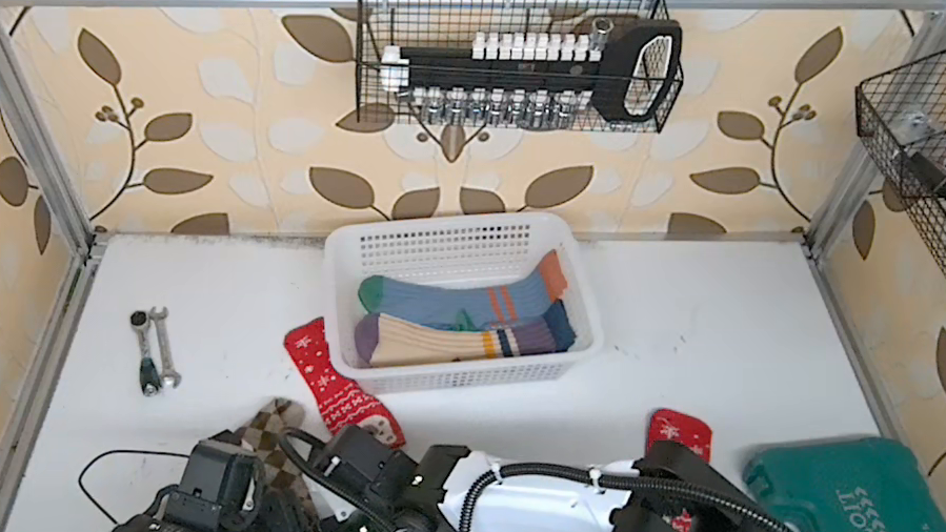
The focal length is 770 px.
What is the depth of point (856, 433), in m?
1.009
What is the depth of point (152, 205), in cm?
121.6
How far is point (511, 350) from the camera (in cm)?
106.3
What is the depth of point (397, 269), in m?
1.150
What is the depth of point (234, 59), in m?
1.021
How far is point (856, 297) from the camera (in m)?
1.203
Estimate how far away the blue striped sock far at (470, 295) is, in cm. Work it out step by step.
Physical size: about 28.2 cm
Endpoints: (372, 309), (569, 281)
Size in pixels = sqrt((569 - 372)^2 + (309 - 281)^2) = 199 px
Distance from the camera = focal length * physical size / size in pixels = 770 * 28.2 / 199 = 109.1 cm
